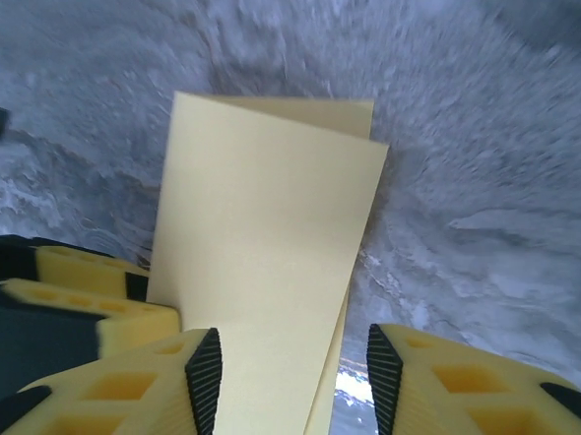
From the tips of the fingers, how far is it to the paper at [265, 203]? My estimate: 7.1 cm.
